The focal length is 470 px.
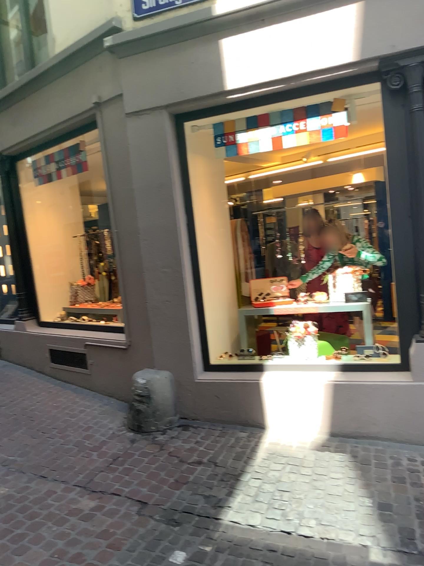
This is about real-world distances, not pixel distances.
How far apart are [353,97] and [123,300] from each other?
2.57m

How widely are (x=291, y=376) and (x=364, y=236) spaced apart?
1.53m

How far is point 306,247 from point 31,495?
3085mm

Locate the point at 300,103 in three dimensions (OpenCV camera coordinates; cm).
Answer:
(67, -136, 362)

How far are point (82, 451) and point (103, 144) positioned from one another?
259 cm

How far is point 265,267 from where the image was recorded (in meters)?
4.84

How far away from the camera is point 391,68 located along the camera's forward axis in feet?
10.8

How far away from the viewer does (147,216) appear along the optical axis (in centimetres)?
398

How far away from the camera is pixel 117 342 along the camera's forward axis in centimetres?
449

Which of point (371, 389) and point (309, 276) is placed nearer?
point (371, 389)

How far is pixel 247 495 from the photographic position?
2.94 metres

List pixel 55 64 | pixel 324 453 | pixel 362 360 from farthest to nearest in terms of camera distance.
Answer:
1. pixel 55 64
2. pixel 362 360
3. pixel 324 453

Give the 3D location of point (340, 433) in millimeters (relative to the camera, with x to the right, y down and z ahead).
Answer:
(989, 1181, 3658)

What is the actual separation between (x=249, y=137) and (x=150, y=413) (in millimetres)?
2403

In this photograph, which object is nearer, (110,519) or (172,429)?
(110,519)

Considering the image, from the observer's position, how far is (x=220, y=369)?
4.02 metres

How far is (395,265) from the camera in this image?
354cm

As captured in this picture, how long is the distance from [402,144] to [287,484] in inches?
97.0

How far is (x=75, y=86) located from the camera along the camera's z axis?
4.34 metres

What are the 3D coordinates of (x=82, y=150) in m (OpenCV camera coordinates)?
(-1.34, -1.34, 4.80)

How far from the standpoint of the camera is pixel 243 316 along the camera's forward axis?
4715 millimetres

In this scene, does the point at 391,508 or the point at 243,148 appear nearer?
the point at 391,508

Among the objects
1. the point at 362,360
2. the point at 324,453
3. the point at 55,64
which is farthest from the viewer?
the point at 55,64
